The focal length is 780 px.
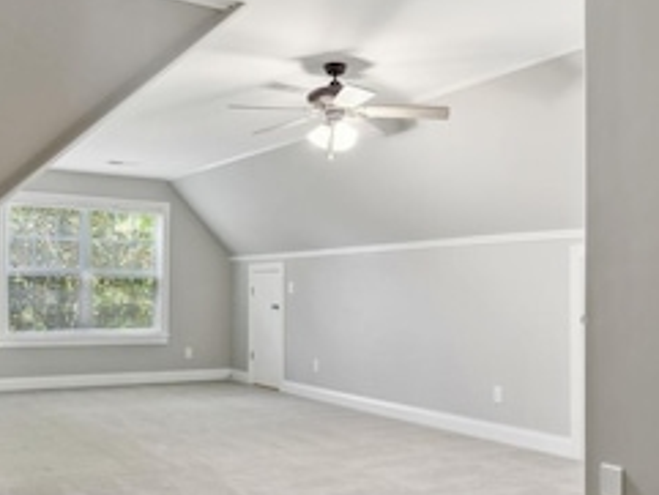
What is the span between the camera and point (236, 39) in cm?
412

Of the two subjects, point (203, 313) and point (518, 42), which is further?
point (203, 313)

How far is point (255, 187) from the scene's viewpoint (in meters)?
8.01

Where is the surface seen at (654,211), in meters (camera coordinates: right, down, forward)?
(1.26, -0.13, 3.22)

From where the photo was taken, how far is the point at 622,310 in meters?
3.32

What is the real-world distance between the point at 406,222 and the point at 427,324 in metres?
0.92

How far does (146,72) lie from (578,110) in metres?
2.66

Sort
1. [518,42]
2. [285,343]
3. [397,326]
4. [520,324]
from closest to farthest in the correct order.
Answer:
[518,42]
[520,324]
[397,326]
[285,343]

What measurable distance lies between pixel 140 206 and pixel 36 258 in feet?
4.50

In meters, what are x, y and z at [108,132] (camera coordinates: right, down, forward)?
(-1.89, -0.95, 6.43)

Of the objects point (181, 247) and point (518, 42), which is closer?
point (518, 42)

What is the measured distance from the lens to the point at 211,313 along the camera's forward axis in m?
9.78

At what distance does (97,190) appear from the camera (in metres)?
8.93

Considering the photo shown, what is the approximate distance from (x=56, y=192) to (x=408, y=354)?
14.5 feet

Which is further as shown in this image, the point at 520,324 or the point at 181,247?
the point at 181,247

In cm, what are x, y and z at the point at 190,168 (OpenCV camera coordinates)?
(-155, -84, 837)

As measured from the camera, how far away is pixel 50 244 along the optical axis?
8.70m

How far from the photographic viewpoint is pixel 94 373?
8.76 metres

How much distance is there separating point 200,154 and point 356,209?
1.62 meters

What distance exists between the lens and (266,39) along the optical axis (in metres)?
4.14

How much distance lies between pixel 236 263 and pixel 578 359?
519cm

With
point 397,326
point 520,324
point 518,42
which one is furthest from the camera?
point 397,326

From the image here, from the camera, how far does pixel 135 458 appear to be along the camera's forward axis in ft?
17.0
